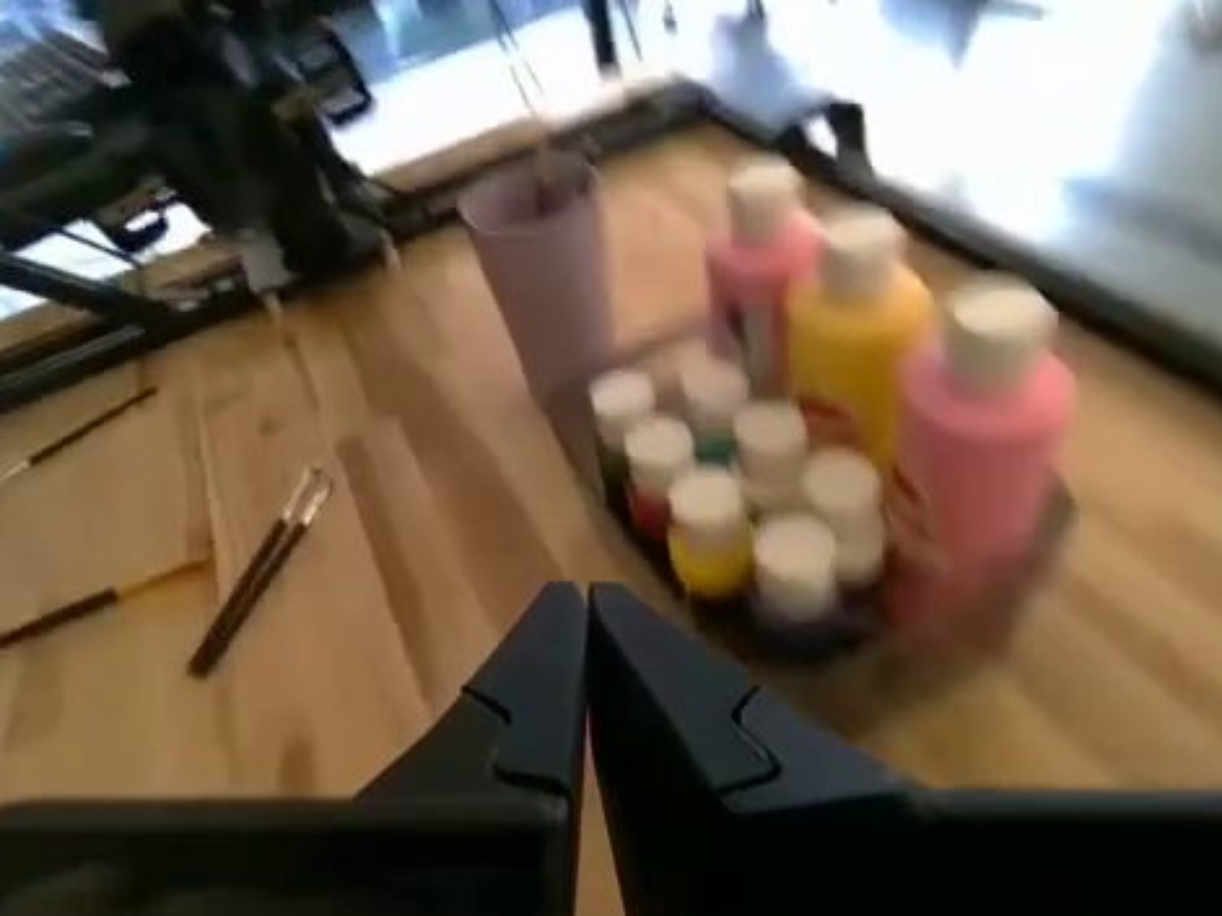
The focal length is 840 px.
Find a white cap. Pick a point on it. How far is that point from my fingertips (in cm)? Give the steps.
Where the fingertips would meet: pixel (596, 609), depth ≈ 10.9 cm
White cap: pixel (1002, 315), depth ≈ 24.3 cm
Forward = object depth - fingertip depth = 24.3 - 10.9 = 13.4 cm
Right of the fingertips ≈ 13.1 cm
Down from the fingertips ≈ -6.2 cm
Total distance = sqrt(forward^2 + right^2 + down^2) = sqrt(13.4^2 + 13.1^2 + (-6.2)^2) = 19.7 cm
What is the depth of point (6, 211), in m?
0.85
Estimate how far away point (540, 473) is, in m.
0.48
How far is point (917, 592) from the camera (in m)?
0.31
